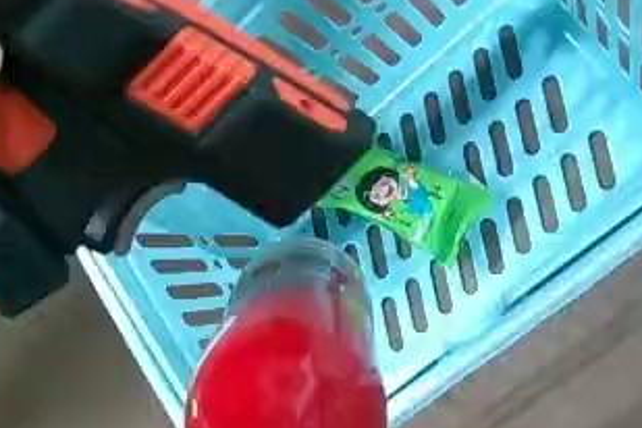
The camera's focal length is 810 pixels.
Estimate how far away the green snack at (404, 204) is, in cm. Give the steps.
Actual span ≈ 4.4 cm
Endpoints: (393, 229), (421, 167)
Span in pixels = √((421 − 393)² + (229 − 167)²) = 68 px
Distance from the camera = focal length × actual span ÷ span in pixels = 810 × 4.4 ÷ 68 = 52.4 cm
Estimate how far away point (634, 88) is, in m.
0.482
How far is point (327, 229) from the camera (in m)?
0.583
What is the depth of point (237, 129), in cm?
19.8
